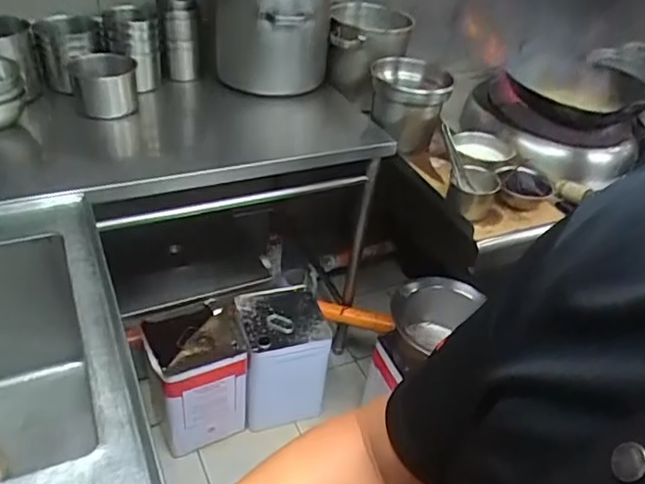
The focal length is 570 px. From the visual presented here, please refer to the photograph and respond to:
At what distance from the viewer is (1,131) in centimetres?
135.9

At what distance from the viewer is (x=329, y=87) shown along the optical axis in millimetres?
1734

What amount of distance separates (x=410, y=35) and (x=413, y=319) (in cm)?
88.4

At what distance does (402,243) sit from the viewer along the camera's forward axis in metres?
1.777

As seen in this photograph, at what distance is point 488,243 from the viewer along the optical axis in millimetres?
1312

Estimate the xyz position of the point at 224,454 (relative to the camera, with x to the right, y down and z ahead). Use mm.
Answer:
(-287, 620, 1655)

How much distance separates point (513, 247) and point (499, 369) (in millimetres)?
1103

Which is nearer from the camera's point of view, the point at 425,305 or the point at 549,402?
the point at 549,402

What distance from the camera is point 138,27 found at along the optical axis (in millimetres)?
1438

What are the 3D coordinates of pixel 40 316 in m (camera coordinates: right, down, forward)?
(-0.603, 0.160, 1.213)

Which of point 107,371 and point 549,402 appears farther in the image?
point 107,371

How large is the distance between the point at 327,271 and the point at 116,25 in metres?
1.097

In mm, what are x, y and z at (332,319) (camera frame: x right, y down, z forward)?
(30, 240, 1768)

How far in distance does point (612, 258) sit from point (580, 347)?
0.045m

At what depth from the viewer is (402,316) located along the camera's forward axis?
5.177ft

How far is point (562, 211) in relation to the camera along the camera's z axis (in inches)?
55.43

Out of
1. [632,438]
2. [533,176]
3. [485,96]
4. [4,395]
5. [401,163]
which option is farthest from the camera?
[485,96]

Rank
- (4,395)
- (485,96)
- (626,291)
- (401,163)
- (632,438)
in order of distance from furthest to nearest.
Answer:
1. (485,96)
2. (401,163)
3. (4,395)
4. (626,291)
5. (632,438)

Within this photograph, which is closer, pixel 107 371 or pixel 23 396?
pixel 107 371

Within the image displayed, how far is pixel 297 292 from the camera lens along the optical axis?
168.5 centimetres

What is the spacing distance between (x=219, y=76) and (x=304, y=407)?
99.1 cm

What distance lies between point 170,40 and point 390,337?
3.458 ft

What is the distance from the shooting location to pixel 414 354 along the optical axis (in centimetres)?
144.5
